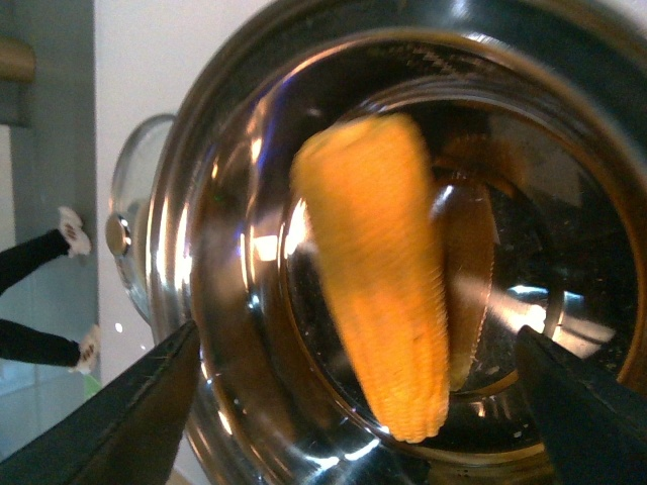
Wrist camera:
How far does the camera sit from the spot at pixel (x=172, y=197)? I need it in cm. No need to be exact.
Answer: 20 cm
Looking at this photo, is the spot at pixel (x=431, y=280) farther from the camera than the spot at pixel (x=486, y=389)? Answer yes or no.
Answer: no
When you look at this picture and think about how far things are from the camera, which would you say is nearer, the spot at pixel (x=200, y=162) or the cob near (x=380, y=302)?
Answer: the cob near (x=380, y=302)
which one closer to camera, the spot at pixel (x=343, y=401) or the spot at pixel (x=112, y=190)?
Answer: the spot at pixel (x=343, y=401)
